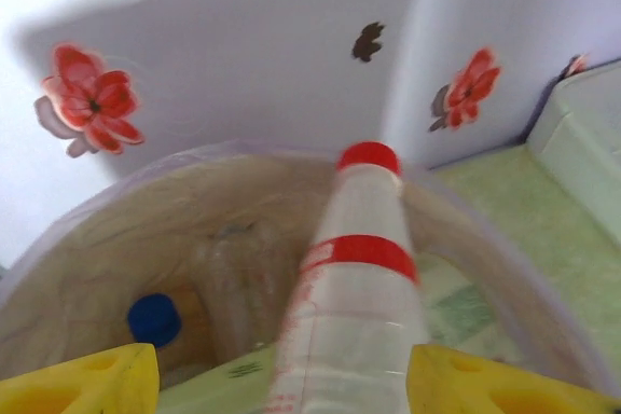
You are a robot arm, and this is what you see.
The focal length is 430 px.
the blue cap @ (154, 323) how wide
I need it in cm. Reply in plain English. The blue cap @ (154, 323) has a width of 2.9 centimetres.
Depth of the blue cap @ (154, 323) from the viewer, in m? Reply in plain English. In camera coordinates, the blue cap @ (154, 323) has a depth of 0.256 metres.
